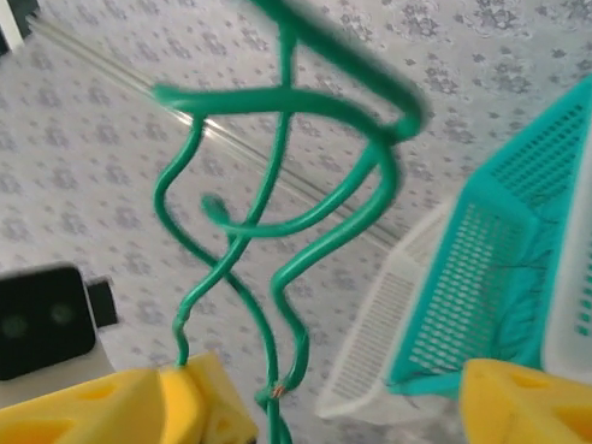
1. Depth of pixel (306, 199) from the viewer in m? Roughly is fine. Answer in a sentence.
The camera sees pixel (306, 199) at a depth of 0.92 meters.
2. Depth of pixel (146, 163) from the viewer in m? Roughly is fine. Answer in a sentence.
The camera sees pixel (146, 163) at a depth of 0.86 meters.
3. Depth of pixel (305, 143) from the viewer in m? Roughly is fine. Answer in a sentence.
The camera sees pixel (305, 143) at a depth of 0.84 meters.
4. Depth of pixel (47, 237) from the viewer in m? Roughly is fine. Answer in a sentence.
The camera sees pixel (47, 237) at a depth of 0.77 meters.
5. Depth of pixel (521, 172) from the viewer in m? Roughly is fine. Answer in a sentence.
The camera sees pixel (521, 172) at a depth of 0.62 meters.
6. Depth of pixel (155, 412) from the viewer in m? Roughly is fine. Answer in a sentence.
The camera sees pixel (155, 412) at a depth of 0.09 meters.
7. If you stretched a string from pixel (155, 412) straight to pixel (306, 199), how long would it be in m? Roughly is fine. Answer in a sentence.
A string stretched from pixel (155, 412) to pixel (306, 199) would measure 0.84 meters.
